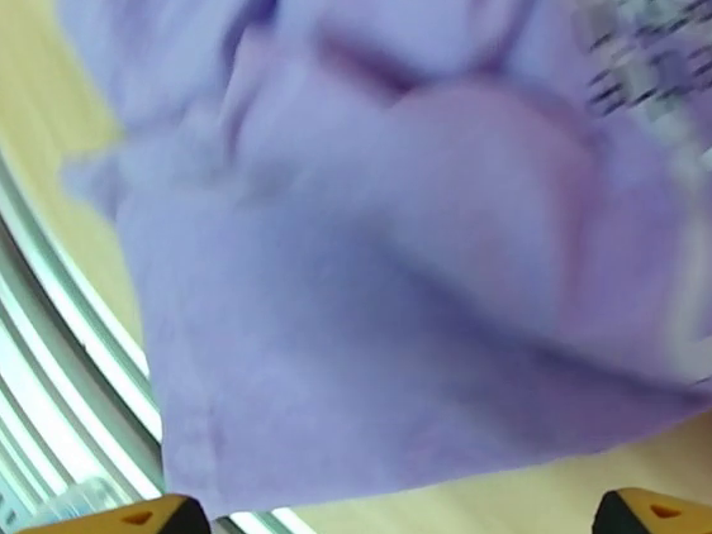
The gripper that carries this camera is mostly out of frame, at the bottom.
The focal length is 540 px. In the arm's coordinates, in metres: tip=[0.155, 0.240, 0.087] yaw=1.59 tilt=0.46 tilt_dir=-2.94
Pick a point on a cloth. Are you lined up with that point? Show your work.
Cloth: at (516, 46)
Going straight down, the gripper lands at: (422, 409)
Error right in the image ≈ 0.032 m
Error up in the image ≈ 0.116 m
Image right, in the arm's axes = (cos(yaw), sin(yaw)) = (cos(1.59), sin(1.59)) = (-0.019, 1.000)
Image up, in the arm's axes = (-sin(yaw), cos(yaw)) = (-1.000, -0.019)
Move = error right * image right + error up * image up = 0.032 * (-0.019, 1.000) + 0.116 * (-1.000, -0.019) = (-0.117, 0.030) m
Target = tip + move = (0.155, 0.240) + (-0.117, 0.030) = (0.038, 0.270) m
Distance to move = sqrt((-0.117)^2 + 0.030^2) = 0.121 m
Lined up (within 0.02 m)? 0.121 >= 0.02, so no
